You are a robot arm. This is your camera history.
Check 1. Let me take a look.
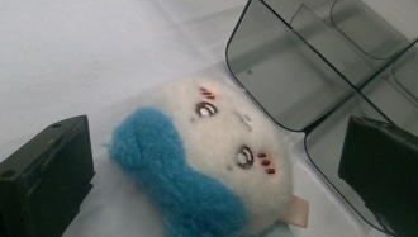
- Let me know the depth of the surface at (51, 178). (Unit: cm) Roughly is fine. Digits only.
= 6
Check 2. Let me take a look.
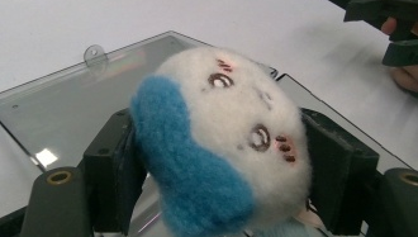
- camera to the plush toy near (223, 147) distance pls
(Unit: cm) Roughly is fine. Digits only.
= 7
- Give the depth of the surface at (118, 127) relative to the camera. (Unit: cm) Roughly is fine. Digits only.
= 8
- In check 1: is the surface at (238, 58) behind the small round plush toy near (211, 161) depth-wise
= Yep.
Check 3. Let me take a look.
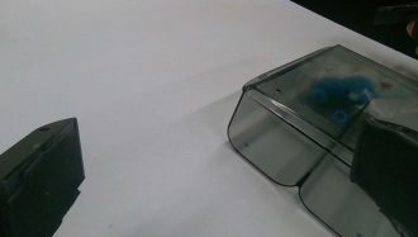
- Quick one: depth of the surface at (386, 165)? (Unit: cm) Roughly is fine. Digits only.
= 8
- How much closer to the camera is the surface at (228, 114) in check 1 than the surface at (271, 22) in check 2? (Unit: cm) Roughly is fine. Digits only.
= 29
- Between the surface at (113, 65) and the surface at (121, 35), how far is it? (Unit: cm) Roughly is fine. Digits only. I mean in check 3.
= 6
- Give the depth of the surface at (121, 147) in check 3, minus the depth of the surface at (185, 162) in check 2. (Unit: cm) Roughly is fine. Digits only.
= 10
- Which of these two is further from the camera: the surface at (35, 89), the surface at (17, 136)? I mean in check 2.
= surface at (35, 89)
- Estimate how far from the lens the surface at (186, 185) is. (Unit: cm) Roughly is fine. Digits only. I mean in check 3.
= 16
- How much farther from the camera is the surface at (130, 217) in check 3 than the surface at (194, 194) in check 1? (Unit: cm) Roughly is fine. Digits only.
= 6
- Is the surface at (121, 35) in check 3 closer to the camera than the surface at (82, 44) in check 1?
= Nope.
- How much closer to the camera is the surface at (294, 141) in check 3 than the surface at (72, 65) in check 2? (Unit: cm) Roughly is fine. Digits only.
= 5
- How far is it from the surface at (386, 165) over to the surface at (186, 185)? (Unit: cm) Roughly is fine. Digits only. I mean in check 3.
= 11
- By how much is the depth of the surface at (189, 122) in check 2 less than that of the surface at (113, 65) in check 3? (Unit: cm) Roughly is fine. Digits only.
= 17
